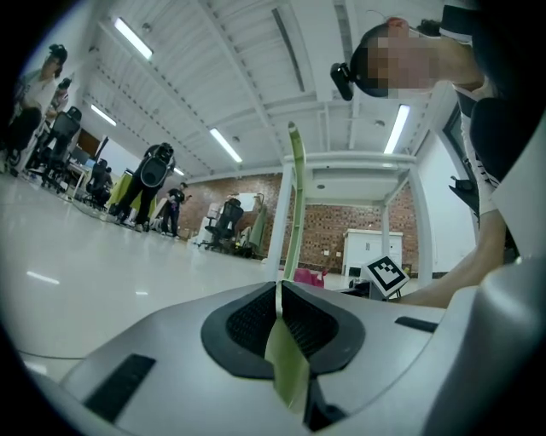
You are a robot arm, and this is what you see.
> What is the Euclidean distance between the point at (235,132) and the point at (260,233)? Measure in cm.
271 centimeters
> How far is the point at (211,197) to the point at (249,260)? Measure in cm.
307 centimeters
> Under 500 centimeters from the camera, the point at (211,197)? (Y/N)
Y
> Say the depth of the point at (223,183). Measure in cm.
430 centimeters
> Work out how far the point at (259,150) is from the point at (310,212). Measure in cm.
229 centimeters
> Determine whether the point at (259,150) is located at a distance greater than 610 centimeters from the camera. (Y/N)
N
